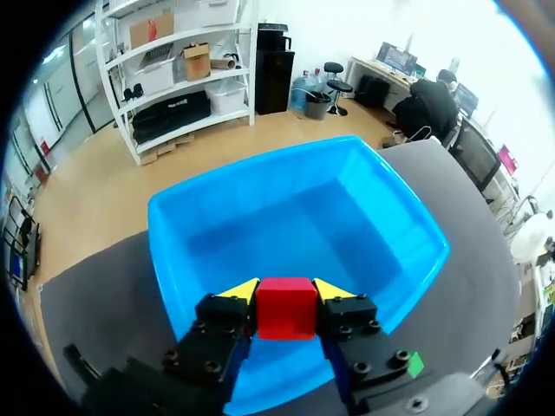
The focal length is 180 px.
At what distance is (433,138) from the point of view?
1.400 feet

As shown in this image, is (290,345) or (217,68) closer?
(290,345)

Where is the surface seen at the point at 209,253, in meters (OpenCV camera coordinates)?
(-0.074, 0.040, 0.164)

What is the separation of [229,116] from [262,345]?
1.613 metres

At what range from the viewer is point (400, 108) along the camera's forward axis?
1.218 meters

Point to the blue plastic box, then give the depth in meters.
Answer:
[260,217], 0.194 meters

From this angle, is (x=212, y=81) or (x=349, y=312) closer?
(x=349, y=312)

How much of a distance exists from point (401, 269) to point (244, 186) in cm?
19.6

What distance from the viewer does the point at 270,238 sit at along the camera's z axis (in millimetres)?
183

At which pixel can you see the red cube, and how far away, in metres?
(285, 308), 0.084 metres

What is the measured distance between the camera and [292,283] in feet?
0.310

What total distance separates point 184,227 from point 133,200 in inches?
51.09

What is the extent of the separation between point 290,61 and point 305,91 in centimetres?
37.1

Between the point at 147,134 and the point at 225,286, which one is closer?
the point at 225,286

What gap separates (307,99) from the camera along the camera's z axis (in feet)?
5.116

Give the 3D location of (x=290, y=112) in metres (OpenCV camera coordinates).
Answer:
(0.045, -1.057, 1.727)

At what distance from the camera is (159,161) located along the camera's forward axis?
118.2 cm

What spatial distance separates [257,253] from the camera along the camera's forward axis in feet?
0.569

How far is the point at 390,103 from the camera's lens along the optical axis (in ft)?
6.663
